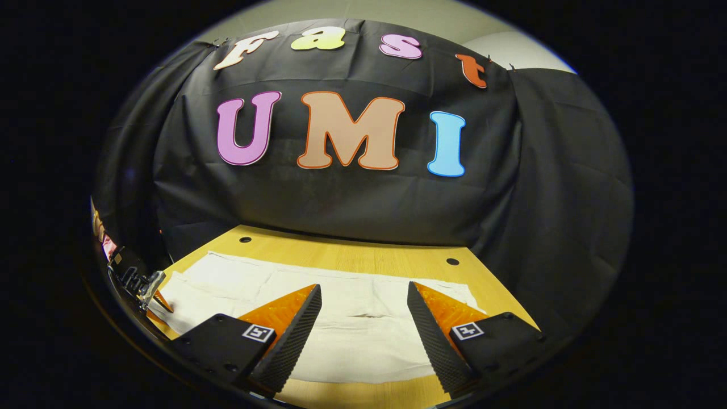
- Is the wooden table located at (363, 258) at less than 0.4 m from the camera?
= No
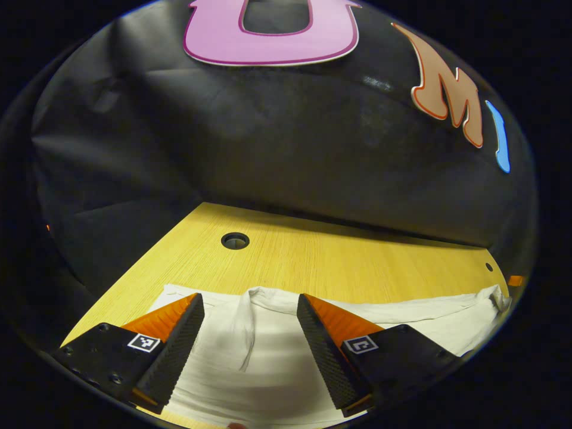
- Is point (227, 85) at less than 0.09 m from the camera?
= No
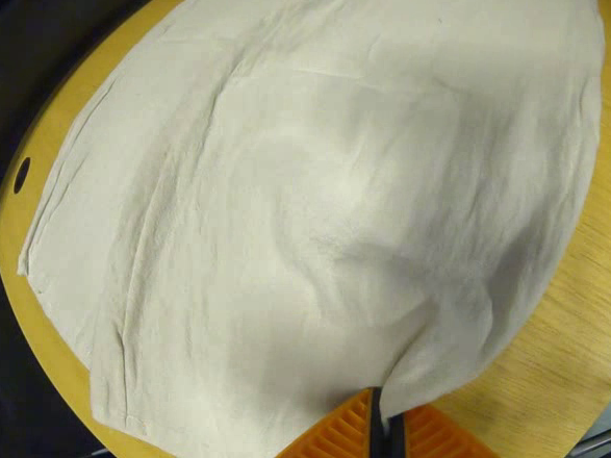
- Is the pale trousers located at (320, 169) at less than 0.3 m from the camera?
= Yes
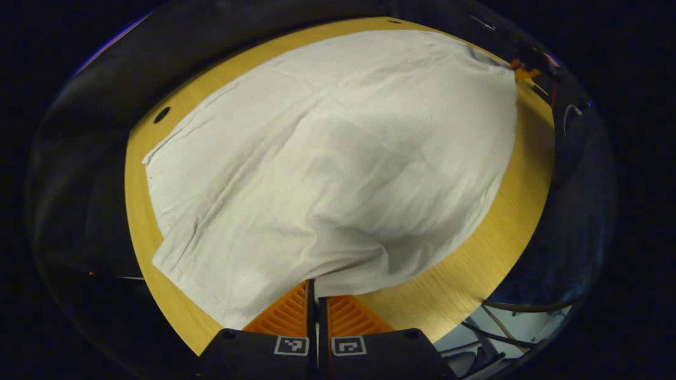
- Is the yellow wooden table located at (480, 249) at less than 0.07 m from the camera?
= No
